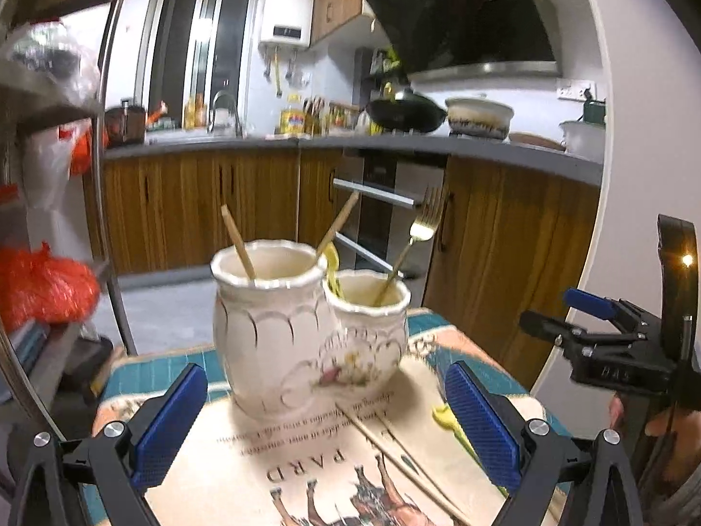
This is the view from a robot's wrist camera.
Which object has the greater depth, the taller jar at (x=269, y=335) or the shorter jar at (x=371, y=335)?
shorter jar

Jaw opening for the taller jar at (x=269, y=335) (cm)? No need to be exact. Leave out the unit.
9

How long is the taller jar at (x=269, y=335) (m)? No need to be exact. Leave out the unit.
0.14

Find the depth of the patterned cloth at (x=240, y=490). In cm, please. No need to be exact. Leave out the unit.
17

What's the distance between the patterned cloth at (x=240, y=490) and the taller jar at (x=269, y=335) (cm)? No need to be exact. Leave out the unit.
12

